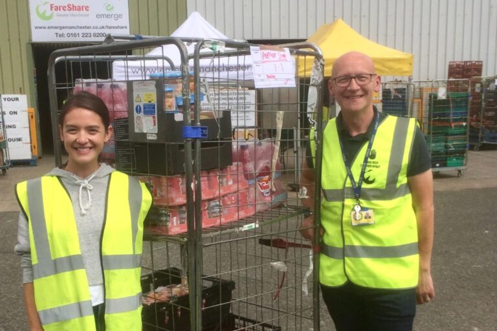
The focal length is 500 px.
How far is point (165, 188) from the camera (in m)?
2.332
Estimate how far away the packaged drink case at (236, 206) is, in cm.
252.5
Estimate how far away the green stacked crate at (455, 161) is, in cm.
969.5
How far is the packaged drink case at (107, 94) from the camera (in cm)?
262.7
